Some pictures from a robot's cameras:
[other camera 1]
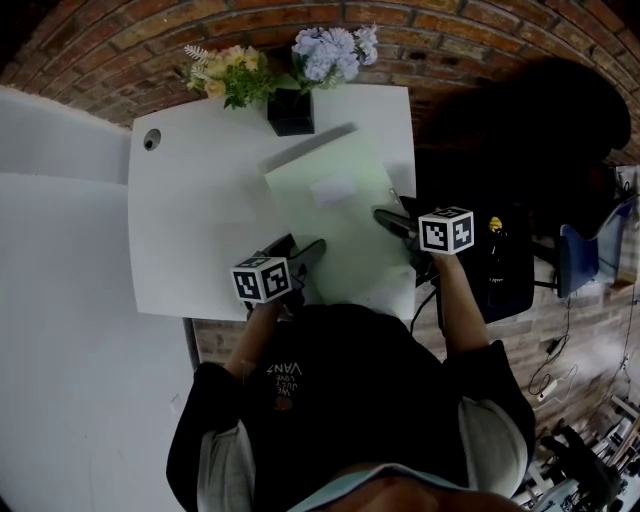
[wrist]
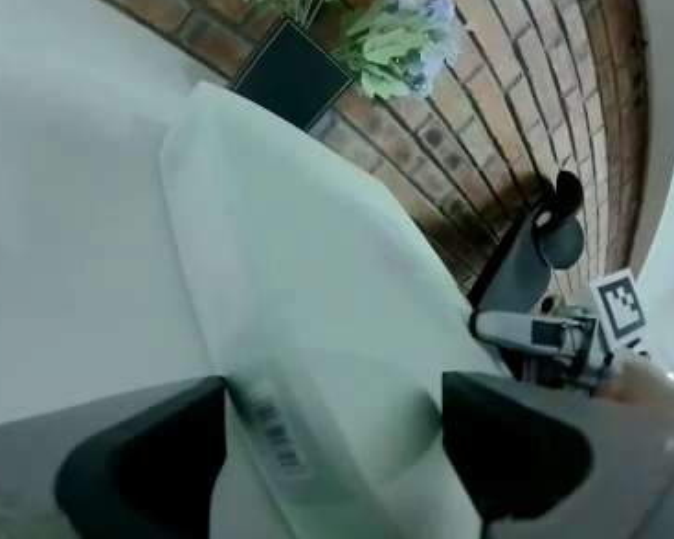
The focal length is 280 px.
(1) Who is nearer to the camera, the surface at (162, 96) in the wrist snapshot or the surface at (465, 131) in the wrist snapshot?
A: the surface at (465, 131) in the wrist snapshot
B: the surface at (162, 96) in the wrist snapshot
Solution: B
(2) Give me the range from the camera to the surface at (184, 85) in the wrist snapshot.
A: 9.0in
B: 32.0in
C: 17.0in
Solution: A
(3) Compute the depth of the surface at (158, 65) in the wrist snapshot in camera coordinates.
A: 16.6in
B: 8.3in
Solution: B
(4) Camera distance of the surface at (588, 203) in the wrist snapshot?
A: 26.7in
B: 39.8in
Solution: A
